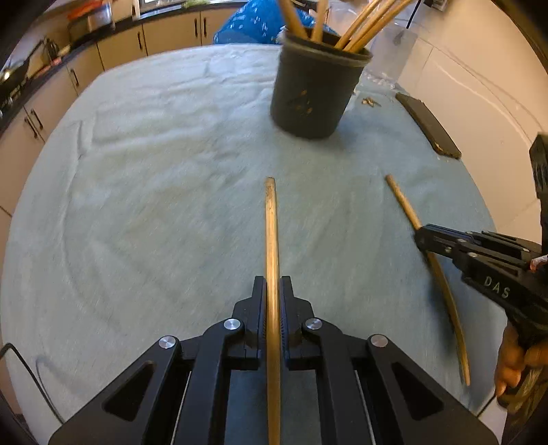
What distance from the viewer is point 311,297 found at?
127 mm

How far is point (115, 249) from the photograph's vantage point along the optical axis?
121 millimetres

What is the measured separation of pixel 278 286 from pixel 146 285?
85 millimetres

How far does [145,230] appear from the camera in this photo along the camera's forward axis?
0.13 m

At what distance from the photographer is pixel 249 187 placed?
0.515 feet

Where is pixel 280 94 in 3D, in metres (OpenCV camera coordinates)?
(0.007, -0.122, 0.166)

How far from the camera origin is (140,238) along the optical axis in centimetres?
12.8

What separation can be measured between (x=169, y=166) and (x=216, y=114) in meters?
0.08

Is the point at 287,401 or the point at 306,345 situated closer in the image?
the point at 306,345

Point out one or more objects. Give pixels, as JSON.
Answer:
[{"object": "black counter", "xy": [86, 41]}]

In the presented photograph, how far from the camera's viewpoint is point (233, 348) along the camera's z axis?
6.7 centimetres

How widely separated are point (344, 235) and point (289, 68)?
143mm

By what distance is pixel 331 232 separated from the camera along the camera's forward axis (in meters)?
0.15

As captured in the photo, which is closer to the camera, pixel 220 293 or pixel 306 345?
pixel 306 345

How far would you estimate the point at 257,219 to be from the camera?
0.15 meters

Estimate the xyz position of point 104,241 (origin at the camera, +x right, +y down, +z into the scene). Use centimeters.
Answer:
(-12.8, 1.0, 12.2)

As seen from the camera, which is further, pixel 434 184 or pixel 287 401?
pixel 434 184

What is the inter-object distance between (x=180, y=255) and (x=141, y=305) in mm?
44
